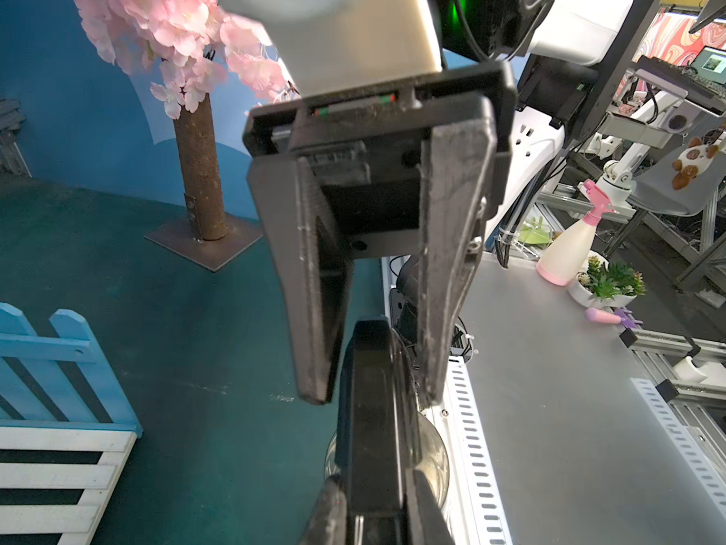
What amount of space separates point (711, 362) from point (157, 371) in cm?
93.0

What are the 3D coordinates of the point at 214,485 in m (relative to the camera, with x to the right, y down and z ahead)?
(-0.143, 0.193, 0.309)

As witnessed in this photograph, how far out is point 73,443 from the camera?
30.5 centimetres

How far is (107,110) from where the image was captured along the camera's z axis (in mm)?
549

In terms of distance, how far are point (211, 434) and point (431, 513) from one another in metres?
0.348

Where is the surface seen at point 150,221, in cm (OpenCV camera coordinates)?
(-35.2, -7.8, 55.8)

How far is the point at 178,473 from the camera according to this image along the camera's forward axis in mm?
311

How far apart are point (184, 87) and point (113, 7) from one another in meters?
0.074

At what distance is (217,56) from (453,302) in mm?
407

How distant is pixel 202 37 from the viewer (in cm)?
32.9

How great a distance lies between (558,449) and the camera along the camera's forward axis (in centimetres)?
40.9

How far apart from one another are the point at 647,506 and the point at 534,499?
16.6 centimetres

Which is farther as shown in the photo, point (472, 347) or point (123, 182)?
point (123, 182)

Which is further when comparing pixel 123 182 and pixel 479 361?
pixel 123 182

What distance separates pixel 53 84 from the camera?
53.2 centimetres

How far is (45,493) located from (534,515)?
48.0 cm

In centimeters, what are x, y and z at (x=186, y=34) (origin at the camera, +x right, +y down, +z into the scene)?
(-16.4, -20.7, 31.9)

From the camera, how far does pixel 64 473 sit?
0.289 m

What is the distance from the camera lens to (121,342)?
1.294ft

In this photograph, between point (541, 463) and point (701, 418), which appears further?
point (701, 418)

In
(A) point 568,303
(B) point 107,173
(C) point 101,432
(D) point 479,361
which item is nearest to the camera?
(C) point 101,432

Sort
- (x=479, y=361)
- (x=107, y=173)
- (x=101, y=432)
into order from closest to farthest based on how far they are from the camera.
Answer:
(x=101, y=432), (x=479, y=361), (x=107, y=173)

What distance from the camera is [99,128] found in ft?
1.849
